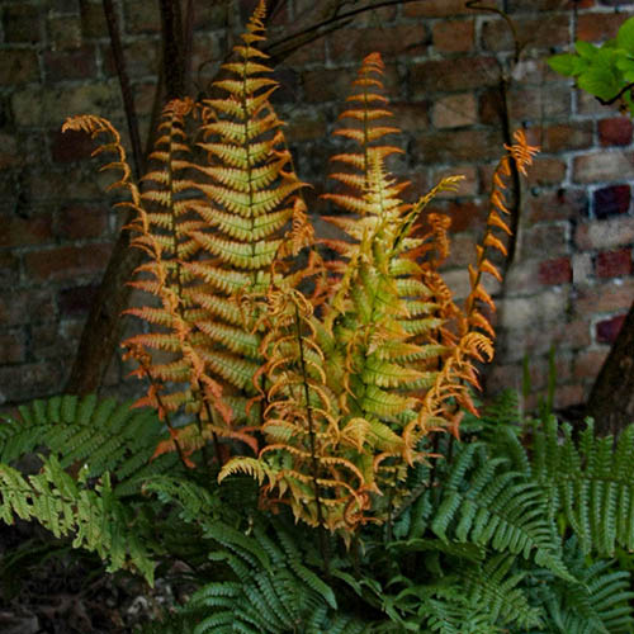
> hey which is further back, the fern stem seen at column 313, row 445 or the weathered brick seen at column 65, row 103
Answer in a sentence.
The weathered brick is farther.
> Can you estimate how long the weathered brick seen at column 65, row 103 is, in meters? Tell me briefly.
Maybe 0.23 meters.
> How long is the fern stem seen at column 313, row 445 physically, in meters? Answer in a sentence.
My estimate is 0.44 meters.
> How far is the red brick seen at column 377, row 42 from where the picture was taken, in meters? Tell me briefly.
Around 2.80 meters.
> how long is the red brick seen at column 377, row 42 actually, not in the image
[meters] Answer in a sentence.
I'd guess 0.21 meters.
